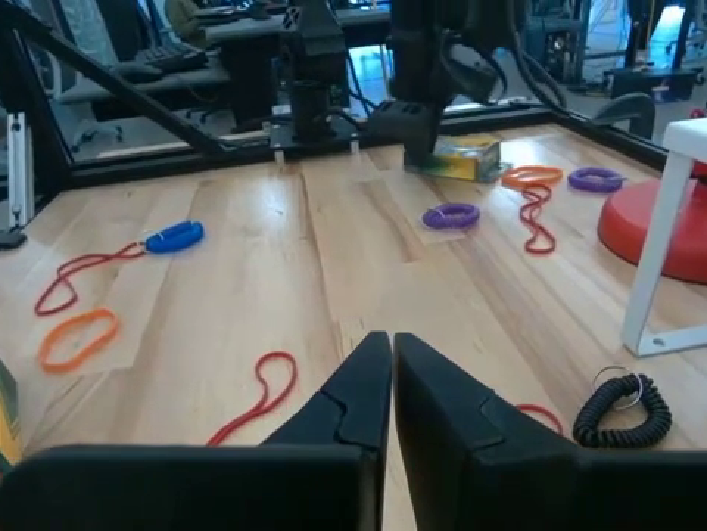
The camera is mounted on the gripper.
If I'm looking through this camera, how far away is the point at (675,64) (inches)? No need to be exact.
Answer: 142 in.
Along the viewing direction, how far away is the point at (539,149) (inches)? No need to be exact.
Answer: 24 in.
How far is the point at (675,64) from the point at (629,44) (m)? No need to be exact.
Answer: 0.36 m.
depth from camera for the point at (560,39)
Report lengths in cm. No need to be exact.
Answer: 390 cm.
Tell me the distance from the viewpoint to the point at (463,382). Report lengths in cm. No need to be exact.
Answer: 8 cm.
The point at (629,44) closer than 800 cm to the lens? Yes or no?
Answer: Yes.
